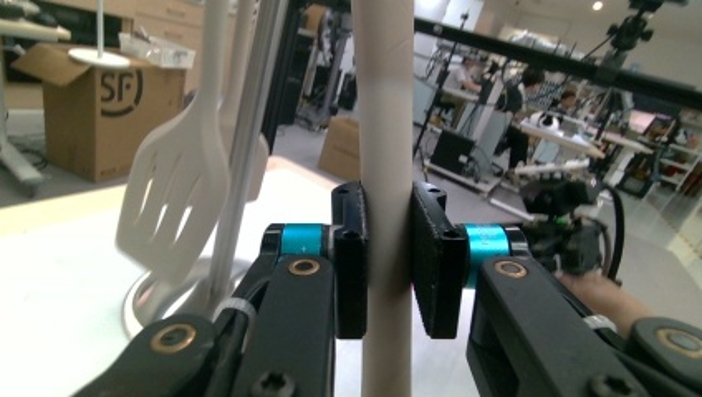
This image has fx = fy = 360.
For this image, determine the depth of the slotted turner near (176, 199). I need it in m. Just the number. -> 0.2
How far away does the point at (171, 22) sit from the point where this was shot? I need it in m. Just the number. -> 2.6
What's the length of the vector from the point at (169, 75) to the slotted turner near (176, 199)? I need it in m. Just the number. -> 1.8
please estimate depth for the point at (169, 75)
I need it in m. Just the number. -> 1.7
